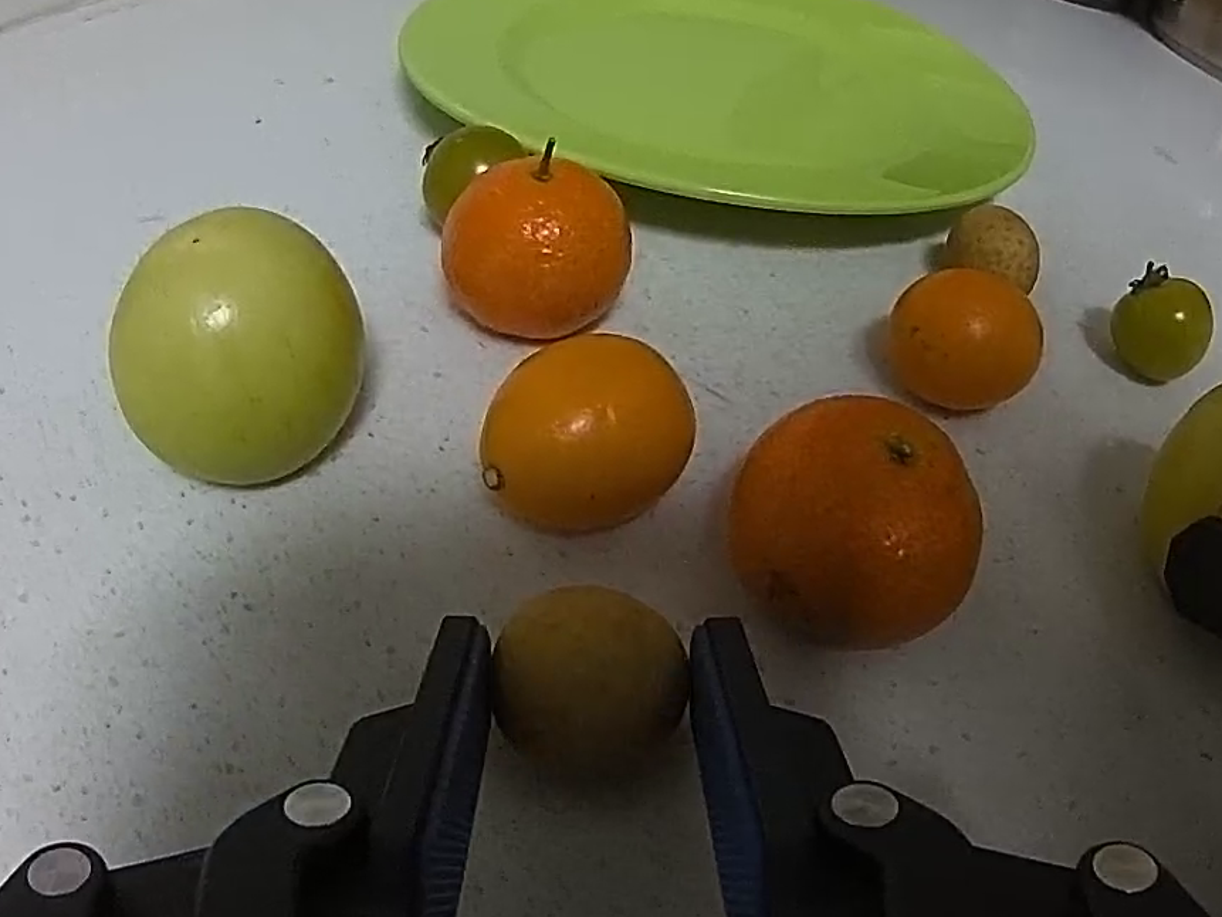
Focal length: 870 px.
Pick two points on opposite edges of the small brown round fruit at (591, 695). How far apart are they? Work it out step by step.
Real size: about 2.7 cm
Edges: (591, 585), (591, 780)
Size in the image = 780 - 585 = 195 px
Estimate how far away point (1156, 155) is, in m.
0.31
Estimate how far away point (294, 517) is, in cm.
15.1
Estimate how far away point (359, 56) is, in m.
0.30
